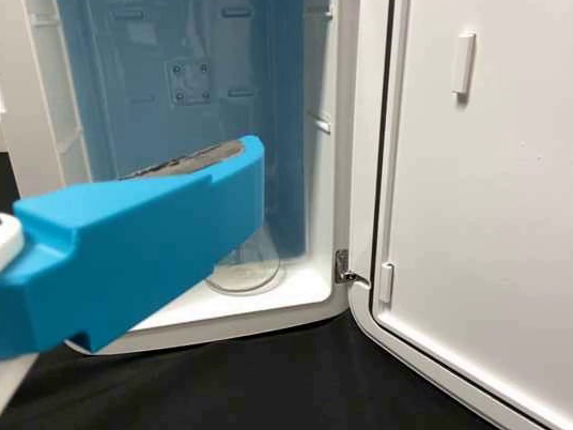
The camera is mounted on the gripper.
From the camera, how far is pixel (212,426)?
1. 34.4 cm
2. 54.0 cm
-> 1.
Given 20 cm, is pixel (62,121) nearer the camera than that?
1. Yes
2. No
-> 2.
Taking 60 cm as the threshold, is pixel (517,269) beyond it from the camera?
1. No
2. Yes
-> 1.
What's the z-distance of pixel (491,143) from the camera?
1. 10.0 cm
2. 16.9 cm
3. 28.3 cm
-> 3.
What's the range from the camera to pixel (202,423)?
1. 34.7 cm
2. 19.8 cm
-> 1.
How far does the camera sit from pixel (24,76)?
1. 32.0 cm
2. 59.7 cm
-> 1.
